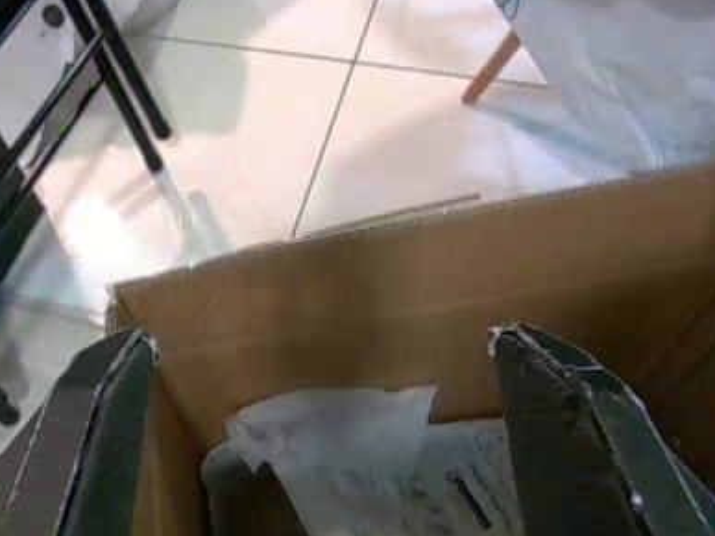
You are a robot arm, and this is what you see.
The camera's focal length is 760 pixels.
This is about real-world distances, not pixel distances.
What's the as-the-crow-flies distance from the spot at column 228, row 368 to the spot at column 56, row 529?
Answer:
18.8 inches
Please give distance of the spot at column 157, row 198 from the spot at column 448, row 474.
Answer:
21.8 inches
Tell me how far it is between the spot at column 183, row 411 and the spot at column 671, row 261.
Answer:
14.4 inches
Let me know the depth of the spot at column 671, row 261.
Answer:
21.5 inches
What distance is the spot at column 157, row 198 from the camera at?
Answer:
40.1 inches
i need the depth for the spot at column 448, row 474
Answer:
27.5 inches
